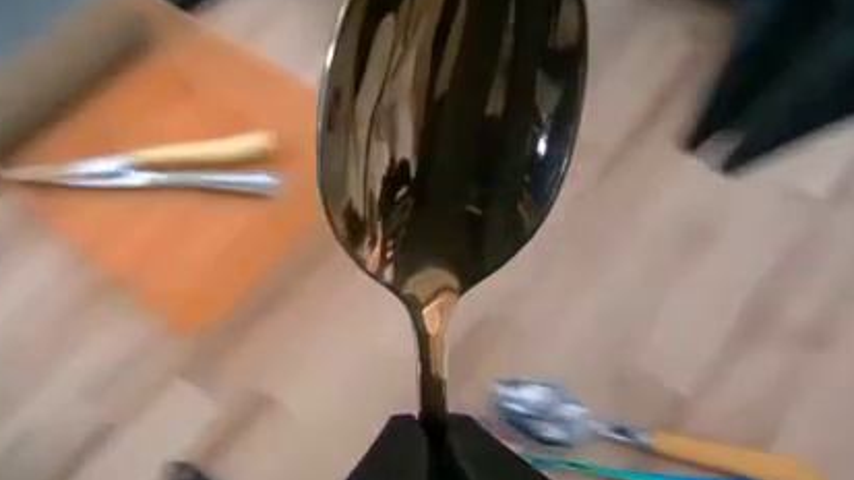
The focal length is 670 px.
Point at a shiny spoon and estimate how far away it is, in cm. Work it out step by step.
Position in the image: (455, 67)
Edges: (323, 200), (553, 200)
Span in pixels = 553 - 323 = 230 px
Actual span ~ 3.6 cm
Depth = focal length * actual span / span in pixels = 670 * 3.6 / 230 = 10.5 cm
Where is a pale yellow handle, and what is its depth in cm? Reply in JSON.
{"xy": [764, 466], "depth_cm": 39.0}
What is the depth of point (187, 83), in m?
0.56
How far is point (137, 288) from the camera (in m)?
0.48
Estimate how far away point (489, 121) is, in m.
0.10
